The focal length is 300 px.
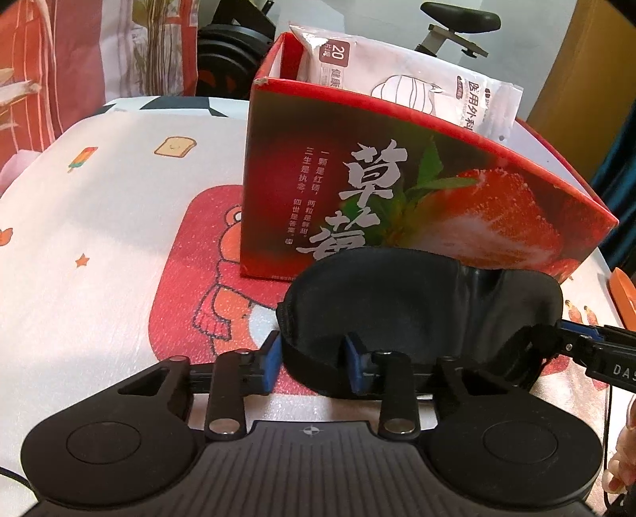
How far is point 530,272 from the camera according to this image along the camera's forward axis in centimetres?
15.3

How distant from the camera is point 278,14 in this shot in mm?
601

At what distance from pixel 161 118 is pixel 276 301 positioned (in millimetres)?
307

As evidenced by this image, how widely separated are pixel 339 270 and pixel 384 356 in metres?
0.057

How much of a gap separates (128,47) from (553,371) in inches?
28.41

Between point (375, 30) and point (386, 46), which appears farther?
point (375, 30)

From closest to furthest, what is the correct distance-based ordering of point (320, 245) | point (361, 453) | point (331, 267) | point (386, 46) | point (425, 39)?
point (361, 453), point (331, 267), point (320, 245), point (386, 46), point (425, 39)

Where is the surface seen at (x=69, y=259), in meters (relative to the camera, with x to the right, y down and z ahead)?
(-0.180, -0.006, 0.165)

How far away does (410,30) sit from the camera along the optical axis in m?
0.782

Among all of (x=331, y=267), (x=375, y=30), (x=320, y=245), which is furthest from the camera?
(x=375, y=30)

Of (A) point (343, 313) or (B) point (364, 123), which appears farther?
(A) point (343, 313)

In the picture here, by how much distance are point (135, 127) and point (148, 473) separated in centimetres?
38.2

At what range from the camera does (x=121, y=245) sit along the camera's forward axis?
185mm

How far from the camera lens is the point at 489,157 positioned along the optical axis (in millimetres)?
121

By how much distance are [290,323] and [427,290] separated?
0.074m

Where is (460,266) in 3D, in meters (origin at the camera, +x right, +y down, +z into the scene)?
(0.085, -0.001, 0.157)

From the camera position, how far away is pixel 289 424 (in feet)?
0.197

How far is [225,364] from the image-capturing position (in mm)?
91

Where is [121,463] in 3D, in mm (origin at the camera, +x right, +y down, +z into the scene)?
(-37, 38, 39)

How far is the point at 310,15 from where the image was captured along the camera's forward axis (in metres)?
0.644

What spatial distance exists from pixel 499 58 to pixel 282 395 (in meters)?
1.061

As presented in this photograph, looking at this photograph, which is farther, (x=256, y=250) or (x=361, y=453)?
(x=256, y=250)

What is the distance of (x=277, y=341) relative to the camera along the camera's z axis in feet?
0.436
